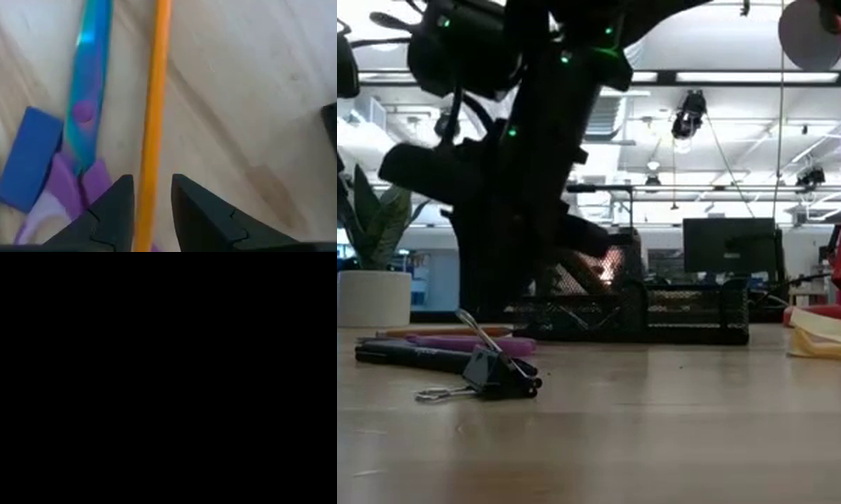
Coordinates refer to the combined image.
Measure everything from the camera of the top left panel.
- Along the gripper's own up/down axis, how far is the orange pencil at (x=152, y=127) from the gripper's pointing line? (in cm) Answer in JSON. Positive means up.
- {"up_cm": 1.9}
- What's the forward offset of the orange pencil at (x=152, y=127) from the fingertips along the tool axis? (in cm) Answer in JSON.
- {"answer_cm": 2.1}
